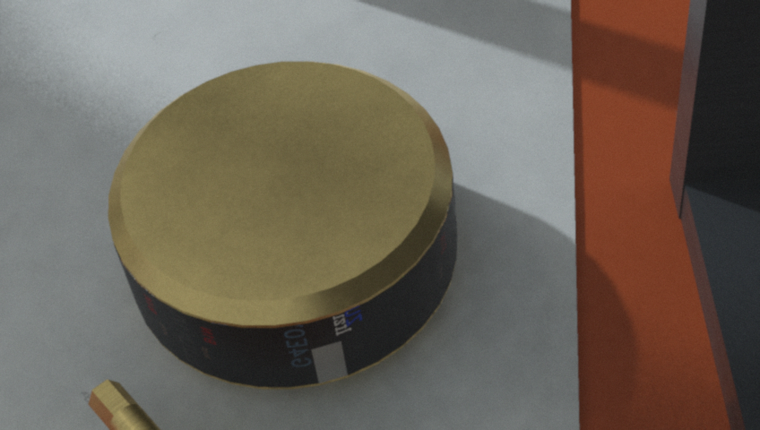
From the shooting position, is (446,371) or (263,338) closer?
(263,338)

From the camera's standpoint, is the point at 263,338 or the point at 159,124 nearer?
the point at 263,338

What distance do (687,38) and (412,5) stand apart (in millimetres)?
114

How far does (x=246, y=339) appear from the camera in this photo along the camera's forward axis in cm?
31.4

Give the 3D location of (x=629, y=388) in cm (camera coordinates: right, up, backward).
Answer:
(6.0, -4.2, -32.9)

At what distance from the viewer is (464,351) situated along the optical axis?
13.26 inches

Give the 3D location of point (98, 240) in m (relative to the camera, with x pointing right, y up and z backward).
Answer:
(-0.076, -0.007, -0.370)

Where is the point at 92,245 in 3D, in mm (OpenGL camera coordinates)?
(-77, -8, -369)

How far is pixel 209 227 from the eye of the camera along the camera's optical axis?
1.061 feet

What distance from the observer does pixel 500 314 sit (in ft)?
1.125

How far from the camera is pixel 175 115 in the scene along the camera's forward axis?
0.348 metres

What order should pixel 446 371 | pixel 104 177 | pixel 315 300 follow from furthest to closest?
pixel 104 177, pixel 446 371, pixel 315 300

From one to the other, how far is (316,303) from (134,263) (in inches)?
1.81

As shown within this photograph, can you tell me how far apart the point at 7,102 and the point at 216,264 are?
0.125 metres

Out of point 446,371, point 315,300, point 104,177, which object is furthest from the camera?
point 104,177

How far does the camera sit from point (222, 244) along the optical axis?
320 mm

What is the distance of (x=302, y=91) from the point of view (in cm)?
34.9

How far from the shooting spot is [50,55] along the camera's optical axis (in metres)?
0.418

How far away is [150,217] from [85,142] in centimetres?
7.6

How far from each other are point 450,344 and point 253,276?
0.183 feet

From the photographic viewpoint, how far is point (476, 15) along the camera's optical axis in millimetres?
413

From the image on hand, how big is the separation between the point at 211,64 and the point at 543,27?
0.327 ft
